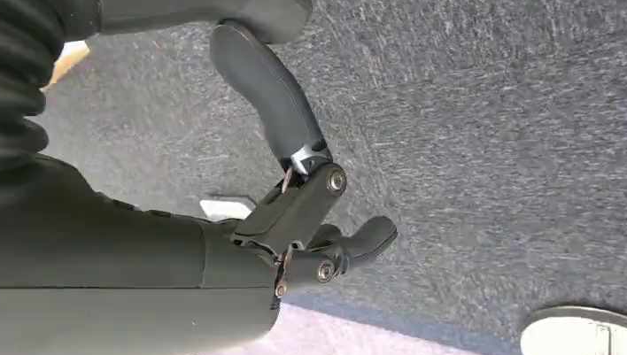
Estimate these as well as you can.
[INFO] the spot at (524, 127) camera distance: 67.5 centimetres.
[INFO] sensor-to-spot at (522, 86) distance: 63.1 centimetres.
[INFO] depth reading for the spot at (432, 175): 85.2 centimetres.
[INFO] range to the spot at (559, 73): 59.0 centimetres.
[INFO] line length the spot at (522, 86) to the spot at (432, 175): 28.0 centimetres.
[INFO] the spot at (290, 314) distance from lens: 187.5 centimetres.
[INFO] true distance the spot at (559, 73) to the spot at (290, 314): 161.0 centimetres.
